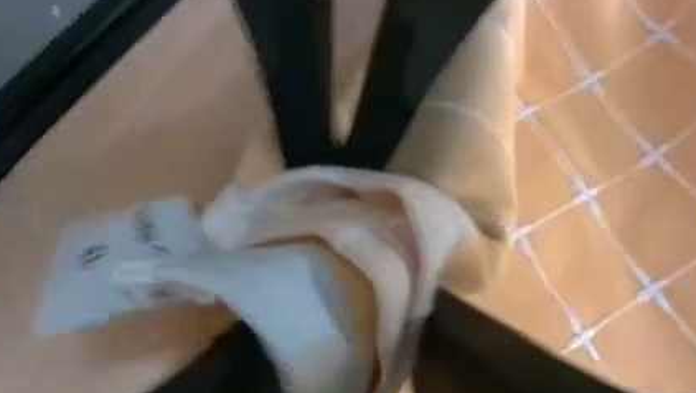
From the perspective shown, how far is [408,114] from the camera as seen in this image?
0.10 m

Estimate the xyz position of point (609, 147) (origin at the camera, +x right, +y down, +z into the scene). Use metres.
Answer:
(0.084, -0.016, 0.178)

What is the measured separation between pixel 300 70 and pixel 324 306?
0.04 metres

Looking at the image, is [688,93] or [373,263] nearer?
[373,263]

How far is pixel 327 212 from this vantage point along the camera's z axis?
0.321 ft

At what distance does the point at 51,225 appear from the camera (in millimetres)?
141

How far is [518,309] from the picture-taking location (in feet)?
0.49

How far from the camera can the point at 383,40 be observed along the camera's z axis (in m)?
0.10

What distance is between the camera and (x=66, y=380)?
0.13m

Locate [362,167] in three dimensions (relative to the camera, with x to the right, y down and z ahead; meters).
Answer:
(0.003, -0.006, 0.107)

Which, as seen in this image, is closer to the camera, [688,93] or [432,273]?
[432,273]

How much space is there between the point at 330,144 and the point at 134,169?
7.3 cm

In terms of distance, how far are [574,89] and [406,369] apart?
13.0 cm

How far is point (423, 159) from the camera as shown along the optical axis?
0.12 m

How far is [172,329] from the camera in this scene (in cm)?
13.6

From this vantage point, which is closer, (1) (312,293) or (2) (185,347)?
(1) (312,293)
